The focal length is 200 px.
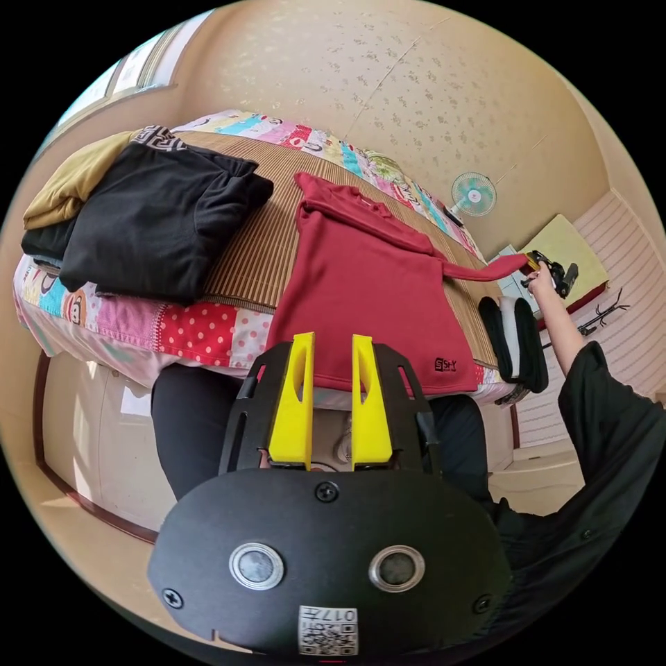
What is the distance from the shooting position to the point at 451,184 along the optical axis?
1.214 m

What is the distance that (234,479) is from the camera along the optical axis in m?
0.046

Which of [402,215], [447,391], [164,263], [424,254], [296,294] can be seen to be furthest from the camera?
[402,215]

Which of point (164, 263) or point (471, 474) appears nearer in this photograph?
point (164, 263)

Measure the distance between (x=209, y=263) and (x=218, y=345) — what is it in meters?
0.108

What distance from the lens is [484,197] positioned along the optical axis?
1.006 metres

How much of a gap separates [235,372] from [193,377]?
6.7 centimetres

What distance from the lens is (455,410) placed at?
19.09 inches

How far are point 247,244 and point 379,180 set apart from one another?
1.046m

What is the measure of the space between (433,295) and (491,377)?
0.376 metres

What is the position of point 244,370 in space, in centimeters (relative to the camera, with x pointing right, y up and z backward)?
(-13.3, -4.7, -26.8)

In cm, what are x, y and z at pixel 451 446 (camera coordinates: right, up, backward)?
(31.0, -28.7, -41.9)

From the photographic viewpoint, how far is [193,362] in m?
0.239

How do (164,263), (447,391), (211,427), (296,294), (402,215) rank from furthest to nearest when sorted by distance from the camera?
(402,215)
(447,391)
(296,294)
(211,427)
(164,263)

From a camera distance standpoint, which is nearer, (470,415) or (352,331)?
(352,331)

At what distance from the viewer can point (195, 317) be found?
227 millimetres

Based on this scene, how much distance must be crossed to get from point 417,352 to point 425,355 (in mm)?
25

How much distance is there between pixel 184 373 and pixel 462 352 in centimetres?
59.4

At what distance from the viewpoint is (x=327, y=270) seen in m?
0.354

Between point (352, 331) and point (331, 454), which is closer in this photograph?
point (352, 331)

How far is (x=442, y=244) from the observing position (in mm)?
814

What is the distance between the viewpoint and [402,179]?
38.45 inches

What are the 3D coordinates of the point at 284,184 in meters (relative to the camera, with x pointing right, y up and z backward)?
(-0.142, 0.427, -0.436)
